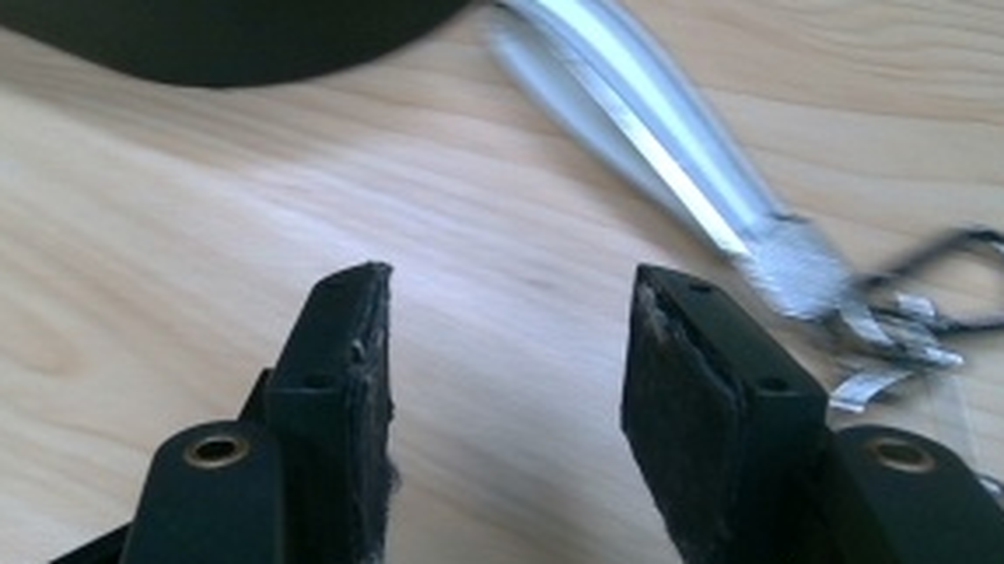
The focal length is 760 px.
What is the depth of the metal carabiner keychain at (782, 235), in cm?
15.0
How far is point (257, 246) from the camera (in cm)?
15.2
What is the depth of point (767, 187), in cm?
15.6
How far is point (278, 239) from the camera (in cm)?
15.3
